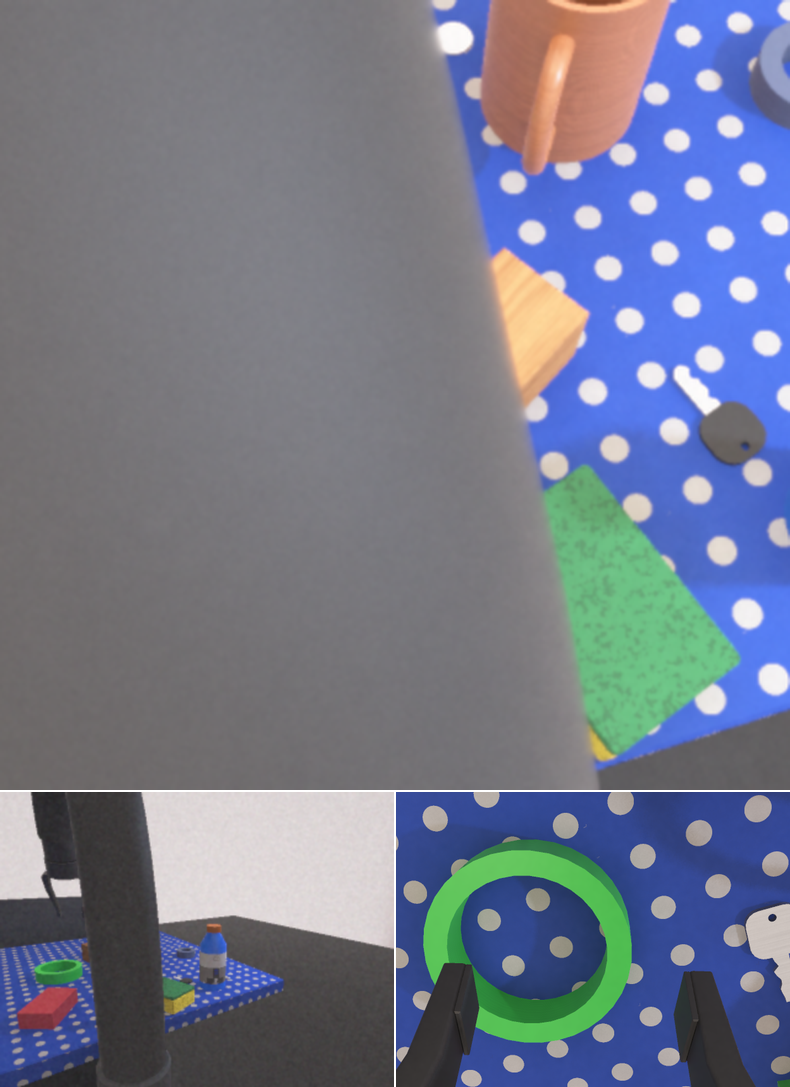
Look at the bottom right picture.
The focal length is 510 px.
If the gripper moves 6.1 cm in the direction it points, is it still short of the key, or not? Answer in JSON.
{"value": true}
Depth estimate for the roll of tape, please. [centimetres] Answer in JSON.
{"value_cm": 26.3}
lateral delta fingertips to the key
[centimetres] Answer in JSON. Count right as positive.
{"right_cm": 9.6}
